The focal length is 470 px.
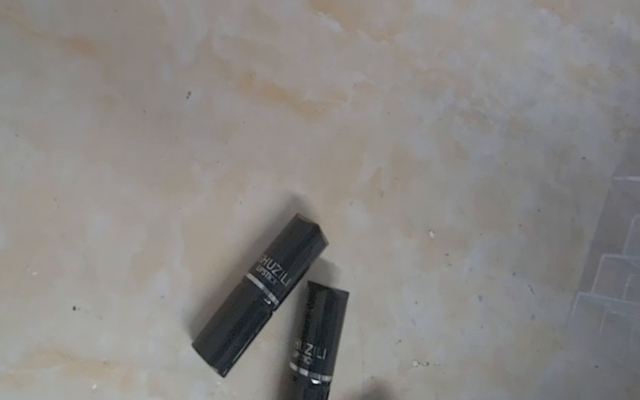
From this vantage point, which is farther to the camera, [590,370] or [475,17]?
[590,370]

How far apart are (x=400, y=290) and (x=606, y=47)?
0.20m

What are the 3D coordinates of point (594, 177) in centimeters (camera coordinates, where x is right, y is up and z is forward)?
(15.6, 1.6, 33.0)

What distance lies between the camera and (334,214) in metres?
0.25

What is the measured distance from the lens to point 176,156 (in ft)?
0.67

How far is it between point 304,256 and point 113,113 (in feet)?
0.34

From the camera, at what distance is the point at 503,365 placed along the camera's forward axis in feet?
0.98

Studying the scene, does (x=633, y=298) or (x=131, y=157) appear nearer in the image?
(x=131, y=157)

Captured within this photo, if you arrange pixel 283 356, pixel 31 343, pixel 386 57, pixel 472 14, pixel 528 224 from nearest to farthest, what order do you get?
pixel 31 343 → pixel 283 356 → pixel 386 57 → pixel 472 14 → pixel 528 224

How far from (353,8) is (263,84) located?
6.4 cm

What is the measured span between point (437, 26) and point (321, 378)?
0.18 m

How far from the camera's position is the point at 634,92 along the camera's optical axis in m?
0.35

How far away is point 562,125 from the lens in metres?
0.32

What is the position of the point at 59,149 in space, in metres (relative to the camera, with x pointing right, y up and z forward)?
(-0.111, 0.019, 0.179)

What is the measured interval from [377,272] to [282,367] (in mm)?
66

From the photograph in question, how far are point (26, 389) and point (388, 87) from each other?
218 mm

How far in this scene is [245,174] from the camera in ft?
0.73

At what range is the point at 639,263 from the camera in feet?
1.14

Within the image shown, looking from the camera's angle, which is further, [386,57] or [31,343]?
[386,57]

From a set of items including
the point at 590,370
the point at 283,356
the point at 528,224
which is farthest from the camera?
the point at 590,370

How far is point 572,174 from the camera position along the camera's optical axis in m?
0.32

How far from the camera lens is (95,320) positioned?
0.623ft

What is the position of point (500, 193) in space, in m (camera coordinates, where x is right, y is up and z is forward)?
(0.094, 0.005, 0.296)
